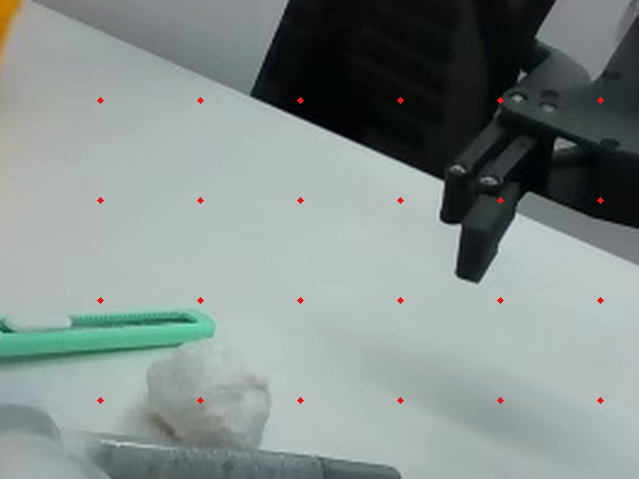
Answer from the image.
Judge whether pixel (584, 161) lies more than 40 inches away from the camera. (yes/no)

no

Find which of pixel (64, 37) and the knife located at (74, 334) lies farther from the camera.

pixel (64, 37)

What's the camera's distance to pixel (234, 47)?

roughly 35.4 inches

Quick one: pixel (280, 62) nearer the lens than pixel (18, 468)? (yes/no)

no

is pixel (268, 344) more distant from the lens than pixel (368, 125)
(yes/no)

no

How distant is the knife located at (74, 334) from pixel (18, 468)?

roughly 6.3 inches

